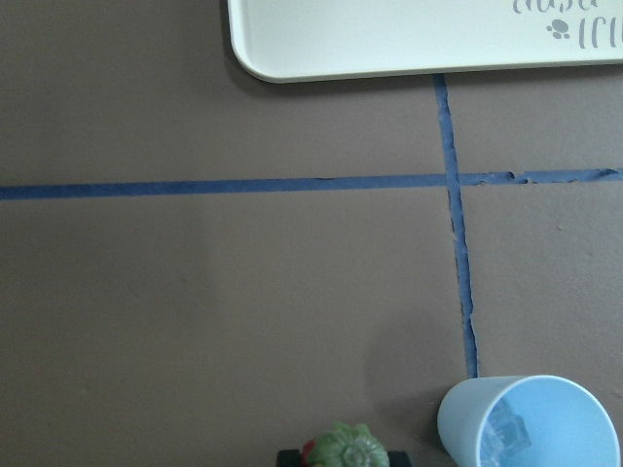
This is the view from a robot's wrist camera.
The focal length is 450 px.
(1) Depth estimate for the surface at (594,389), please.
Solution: Roughly 0.321 m.
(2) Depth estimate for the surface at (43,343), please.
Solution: Roughly 0.293 m.
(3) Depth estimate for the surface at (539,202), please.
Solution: Roughly 0.344 m.
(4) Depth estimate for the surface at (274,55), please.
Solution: Roughly 0.344 m.
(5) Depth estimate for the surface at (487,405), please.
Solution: Roughly 0.242 m.
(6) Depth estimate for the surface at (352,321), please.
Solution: Roughly 0.314 m.
